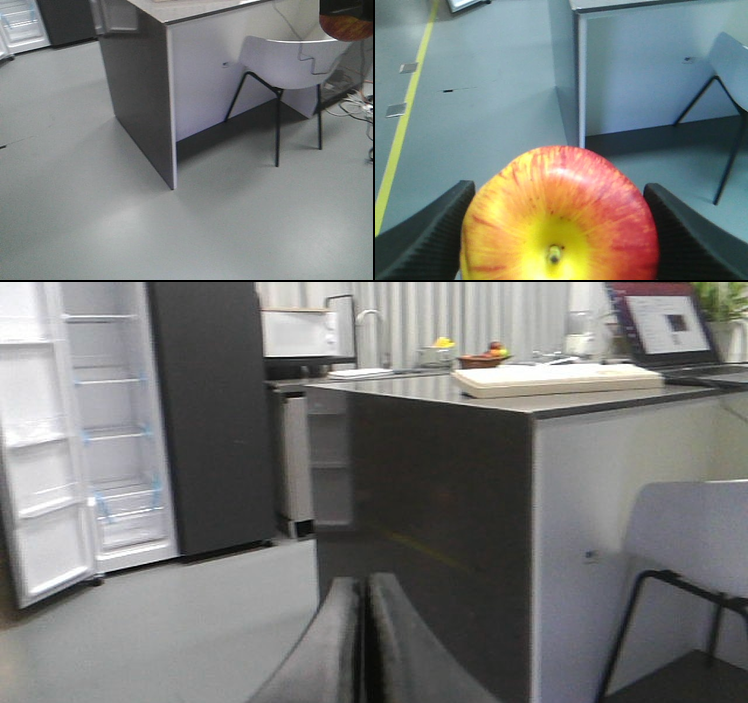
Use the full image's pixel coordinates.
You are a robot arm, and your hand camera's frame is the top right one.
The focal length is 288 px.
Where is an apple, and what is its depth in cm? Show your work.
Position in the image: (559, 216)
Endpoints: (466, 213), (651, 213)
Size in the image = 651 - 466 = 185 px
Actual size: about 6.5 cm
Depth = focal length * actual size / size in the image = 288 * 6.5 / 185 = 10.1 cm
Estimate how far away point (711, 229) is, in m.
0.085
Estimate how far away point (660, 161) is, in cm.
154.3
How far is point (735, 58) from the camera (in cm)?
102.9
